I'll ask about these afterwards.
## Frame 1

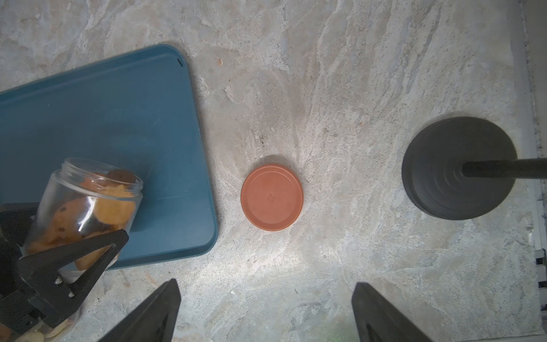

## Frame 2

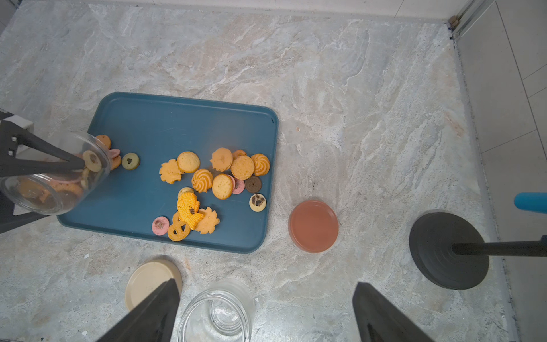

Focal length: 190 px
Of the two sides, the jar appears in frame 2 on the left.
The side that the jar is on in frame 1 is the left.
